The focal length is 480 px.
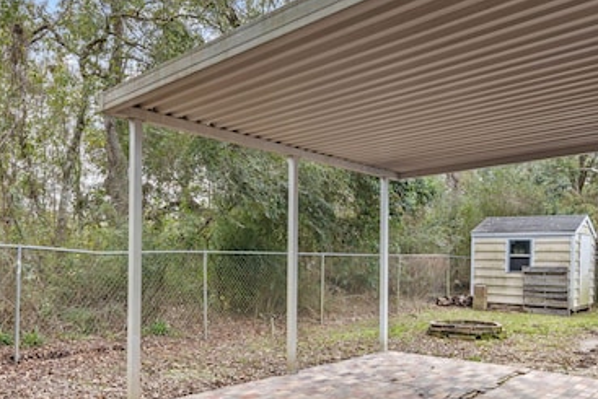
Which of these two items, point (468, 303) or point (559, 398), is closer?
point (559, 398)

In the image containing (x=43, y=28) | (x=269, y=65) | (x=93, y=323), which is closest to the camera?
(x=269, y=65)

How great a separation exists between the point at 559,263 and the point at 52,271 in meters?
9.30

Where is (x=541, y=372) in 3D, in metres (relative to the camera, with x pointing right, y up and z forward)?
(2.43, -1.75, 4.79)

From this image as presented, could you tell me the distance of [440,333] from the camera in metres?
7.14

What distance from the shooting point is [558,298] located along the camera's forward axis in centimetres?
980

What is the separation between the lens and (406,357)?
5.37 meters

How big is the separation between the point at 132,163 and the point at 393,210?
633 centimetres

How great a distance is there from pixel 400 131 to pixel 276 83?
150 cm

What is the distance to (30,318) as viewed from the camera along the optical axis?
18.5ft

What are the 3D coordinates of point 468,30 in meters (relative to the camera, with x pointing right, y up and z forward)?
(0.81, 0.80, 2.47)

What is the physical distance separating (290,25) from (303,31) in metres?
0.07

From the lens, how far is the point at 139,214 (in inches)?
136

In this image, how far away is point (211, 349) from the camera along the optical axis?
578cm

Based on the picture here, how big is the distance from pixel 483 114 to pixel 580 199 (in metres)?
13.6

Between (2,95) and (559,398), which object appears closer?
(559,398)

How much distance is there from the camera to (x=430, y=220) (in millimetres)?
11948

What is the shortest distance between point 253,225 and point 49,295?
10.3 feet

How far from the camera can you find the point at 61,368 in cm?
455

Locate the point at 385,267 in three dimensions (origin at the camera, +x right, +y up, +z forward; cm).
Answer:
(105, -87, 594)

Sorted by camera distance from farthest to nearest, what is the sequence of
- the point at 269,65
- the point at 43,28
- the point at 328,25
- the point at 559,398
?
the point at 43,28
the point at 559,398
the point at 269,65
the point at 328,25

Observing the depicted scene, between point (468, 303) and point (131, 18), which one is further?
point (468, 303)

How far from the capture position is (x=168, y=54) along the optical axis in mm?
6865
